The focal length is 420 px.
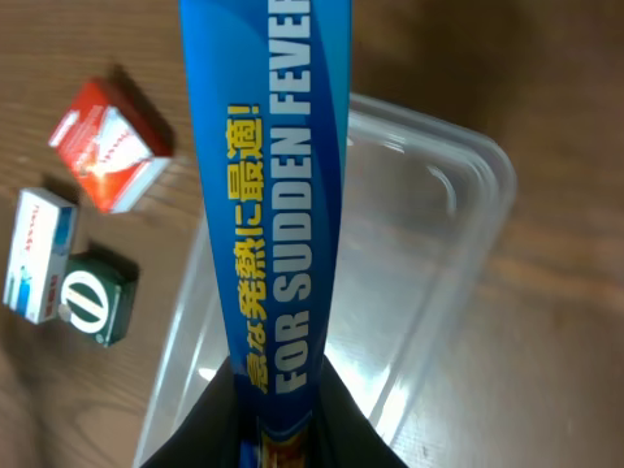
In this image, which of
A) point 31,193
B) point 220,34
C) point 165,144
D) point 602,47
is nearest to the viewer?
point 220,34

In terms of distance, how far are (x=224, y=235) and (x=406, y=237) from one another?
0.780 feet

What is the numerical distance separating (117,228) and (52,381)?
7.68 inches

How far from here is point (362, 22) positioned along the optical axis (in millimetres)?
277

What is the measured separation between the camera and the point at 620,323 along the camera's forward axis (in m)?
0.258

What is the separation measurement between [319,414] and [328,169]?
3.9 centimetres

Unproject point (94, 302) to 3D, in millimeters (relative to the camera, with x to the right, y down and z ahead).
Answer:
(-189, 59, 350)

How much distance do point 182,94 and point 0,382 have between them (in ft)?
1.295

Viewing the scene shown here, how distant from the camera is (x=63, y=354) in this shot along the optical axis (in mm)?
407

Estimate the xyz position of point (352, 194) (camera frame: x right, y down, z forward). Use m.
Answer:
(0.027, -0.027, 0.295)

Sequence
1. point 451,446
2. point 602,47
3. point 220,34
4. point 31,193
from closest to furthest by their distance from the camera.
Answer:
point 220,34 → point 602,47 → point 451,446 → point 31,193

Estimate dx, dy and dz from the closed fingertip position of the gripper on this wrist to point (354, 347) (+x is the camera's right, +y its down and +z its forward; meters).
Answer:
(0.038, 0.048, 0.215)

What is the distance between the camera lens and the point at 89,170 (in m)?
0.327

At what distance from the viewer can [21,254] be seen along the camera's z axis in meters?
0.369

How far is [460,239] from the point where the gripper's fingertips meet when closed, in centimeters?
21.3

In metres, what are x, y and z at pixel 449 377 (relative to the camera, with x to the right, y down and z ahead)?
(0.092, 0.097, 0.293)

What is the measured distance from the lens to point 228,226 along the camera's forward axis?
62 mm

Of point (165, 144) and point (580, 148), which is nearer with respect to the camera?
point (580, 148)

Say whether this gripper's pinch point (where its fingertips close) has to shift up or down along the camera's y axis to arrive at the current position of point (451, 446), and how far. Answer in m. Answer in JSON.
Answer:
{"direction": "down", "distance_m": 0.112}

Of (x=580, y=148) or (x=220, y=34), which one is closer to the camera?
(x=220, y=34)

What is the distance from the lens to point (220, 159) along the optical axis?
0.060 m

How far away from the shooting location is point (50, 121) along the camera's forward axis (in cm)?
37.1

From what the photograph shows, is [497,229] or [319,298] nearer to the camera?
[319,298]

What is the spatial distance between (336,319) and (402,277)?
0.058m

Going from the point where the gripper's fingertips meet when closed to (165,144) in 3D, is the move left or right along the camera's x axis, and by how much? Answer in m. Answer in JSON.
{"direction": "left", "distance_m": 0.111}

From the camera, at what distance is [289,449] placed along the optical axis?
2.86 inches

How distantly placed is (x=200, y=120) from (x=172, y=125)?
0.299 metres
